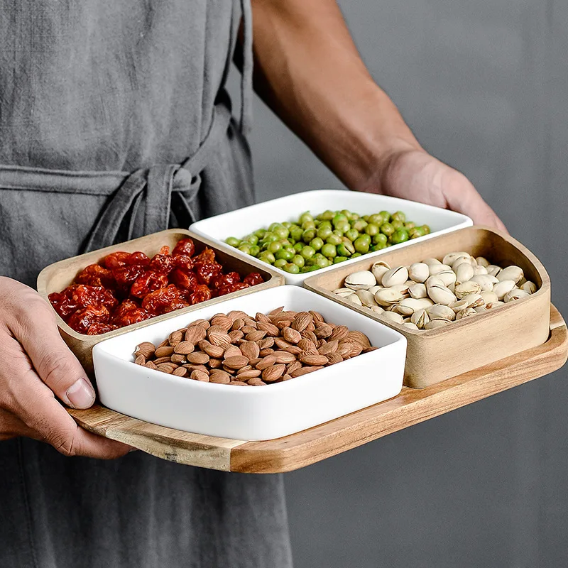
<question>How long is the pile of almonds at [253, 347] at its longest point?</question>
<answer>15.4 cm</answer>
<question>Report the longest visible dimension of the white ceramic dish at [250, 401].</question>
<answer>19.4 cm</answer>
<question>Can you estimate how far the pile of almonds at [253, 347] is from the white ceramic dish at [250, 401]?</question>
<answer>6.1 cm</answer>
